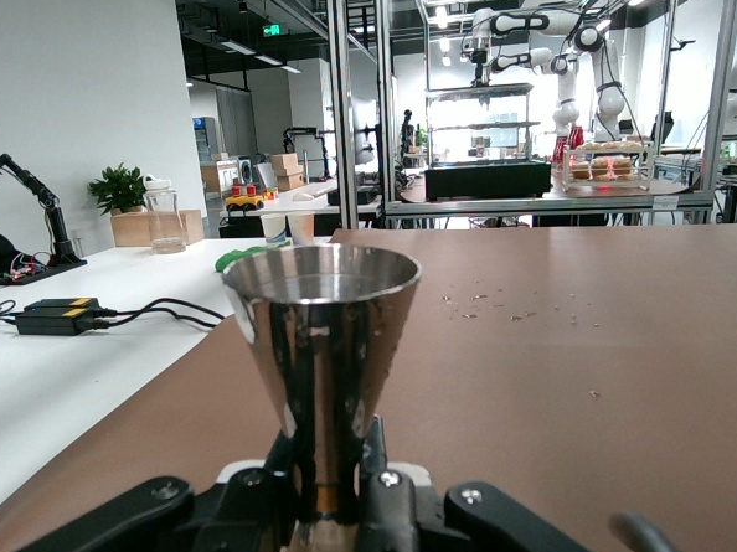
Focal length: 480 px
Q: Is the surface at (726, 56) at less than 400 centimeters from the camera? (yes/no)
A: Yes
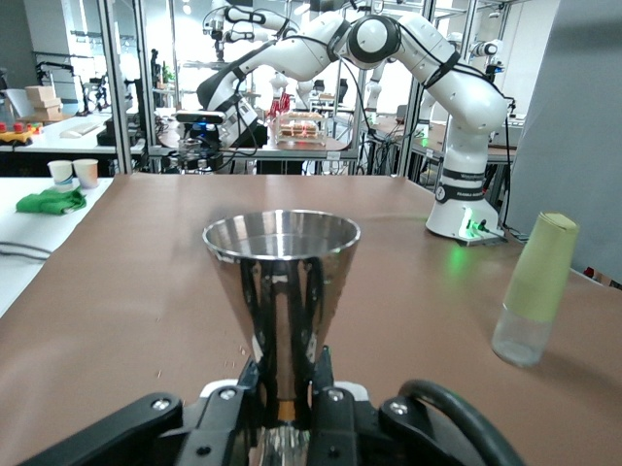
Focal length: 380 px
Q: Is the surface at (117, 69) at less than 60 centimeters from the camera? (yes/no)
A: No
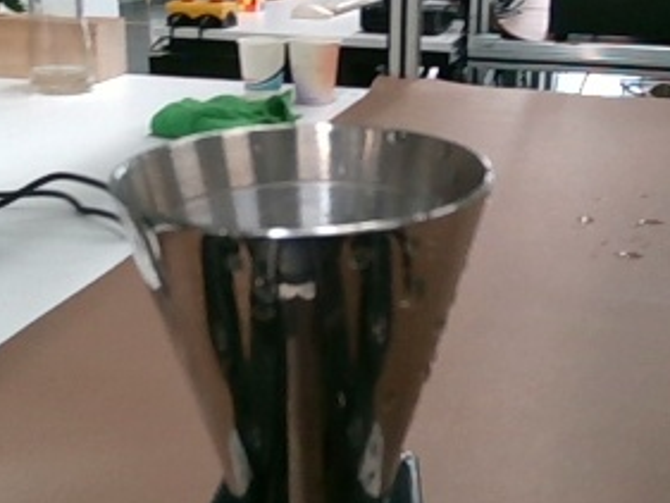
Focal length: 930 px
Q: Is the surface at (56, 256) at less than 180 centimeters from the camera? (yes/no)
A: Yes
